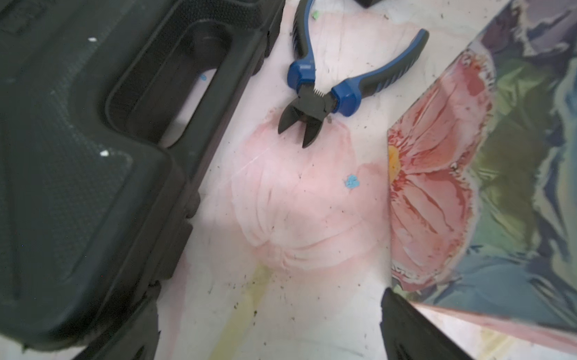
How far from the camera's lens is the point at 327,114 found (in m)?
0.158

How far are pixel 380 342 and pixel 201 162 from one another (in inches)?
5.04

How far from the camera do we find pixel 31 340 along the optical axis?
60 mm

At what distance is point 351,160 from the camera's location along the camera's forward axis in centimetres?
16.5

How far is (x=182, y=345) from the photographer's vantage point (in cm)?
11.4

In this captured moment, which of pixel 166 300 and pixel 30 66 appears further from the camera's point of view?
pixel 166 300

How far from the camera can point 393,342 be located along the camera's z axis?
0.094 meters

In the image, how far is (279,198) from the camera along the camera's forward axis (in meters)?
0.148

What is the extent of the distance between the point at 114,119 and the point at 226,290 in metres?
0.096

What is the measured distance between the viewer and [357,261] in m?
0.142

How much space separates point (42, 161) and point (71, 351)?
3.62 inches

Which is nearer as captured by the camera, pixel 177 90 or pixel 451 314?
pixel 451 314

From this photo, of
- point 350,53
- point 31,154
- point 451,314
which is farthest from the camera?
point 350,53

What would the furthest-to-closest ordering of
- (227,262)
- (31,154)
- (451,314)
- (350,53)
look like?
(350,53)
(227,262)
(451,314)
(31,154)

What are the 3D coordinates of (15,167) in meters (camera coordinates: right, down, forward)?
(-0.094, -0.004, 0.073)

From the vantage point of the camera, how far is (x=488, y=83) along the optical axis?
10.3 cm

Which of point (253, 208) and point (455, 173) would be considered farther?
point (253, 208)

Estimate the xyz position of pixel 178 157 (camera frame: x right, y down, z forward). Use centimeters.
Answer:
(-5.1, -1.0, 10.3)

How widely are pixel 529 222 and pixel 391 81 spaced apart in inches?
5.16

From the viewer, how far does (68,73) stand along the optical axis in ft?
0.288

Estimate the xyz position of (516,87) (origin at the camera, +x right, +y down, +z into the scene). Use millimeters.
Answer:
(83, -32, 92)

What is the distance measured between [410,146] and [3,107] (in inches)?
7.71

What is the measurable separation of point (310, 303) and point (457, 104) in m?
0.120
